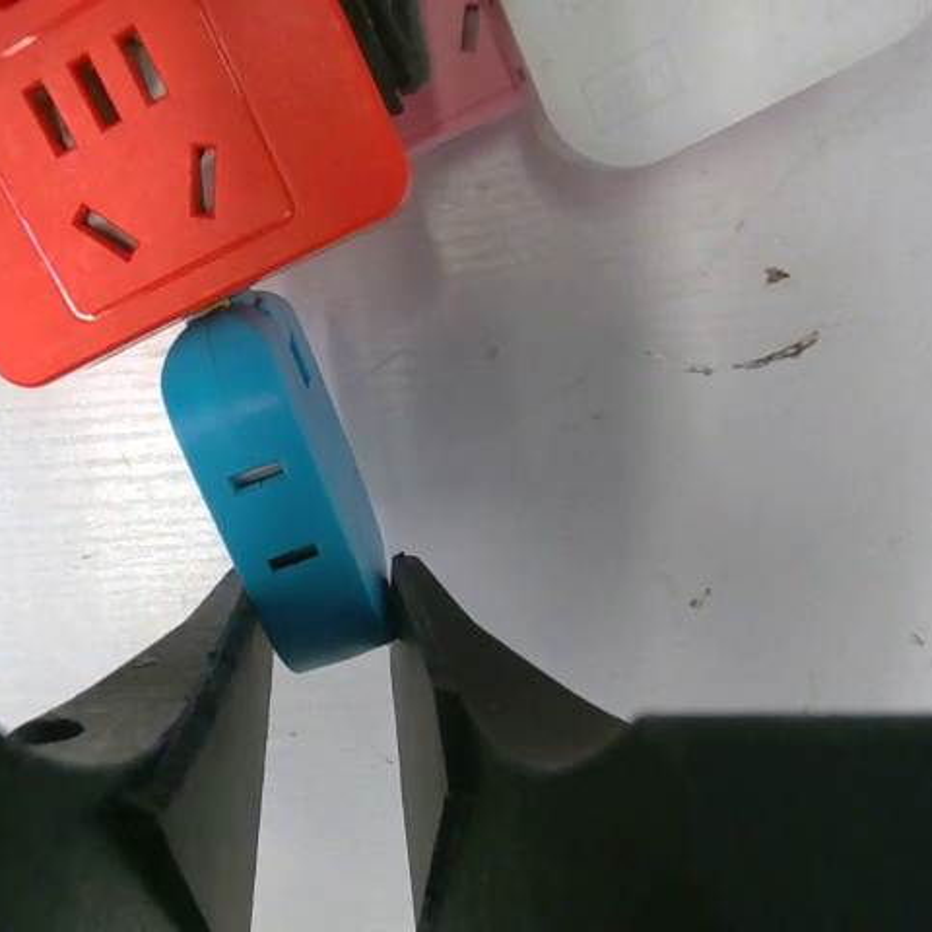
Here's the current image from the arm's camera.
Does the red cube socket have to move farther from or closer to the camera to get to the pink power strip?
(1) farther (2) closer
(1) farther

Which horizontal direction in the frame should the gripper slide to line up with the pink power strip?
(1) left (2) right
(2) right

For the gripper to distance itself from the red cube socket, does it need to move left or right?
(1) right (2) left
(1) right

